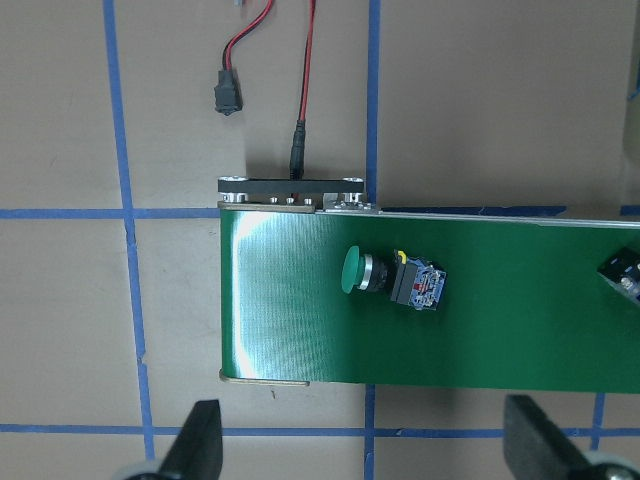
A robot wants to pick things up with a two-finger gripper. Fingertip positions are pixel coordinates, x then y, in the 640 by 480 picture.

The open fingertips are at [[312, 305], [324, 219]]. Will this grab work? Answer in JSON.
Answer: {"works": false, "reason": "misses"}

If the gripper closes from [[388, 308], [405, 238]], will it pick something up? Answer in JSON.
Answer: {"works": true}

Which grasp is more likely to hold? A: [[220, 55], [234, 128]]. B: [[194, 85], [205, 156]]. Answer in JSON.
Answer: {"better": "A", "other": "misses"}

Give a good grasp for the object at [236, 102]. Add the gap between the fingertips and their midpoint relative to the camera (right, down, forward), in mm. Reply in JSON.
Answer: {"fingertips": [[205, 94], [250, 89]], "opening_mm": 42, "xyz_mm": [-88, -139, 430]}

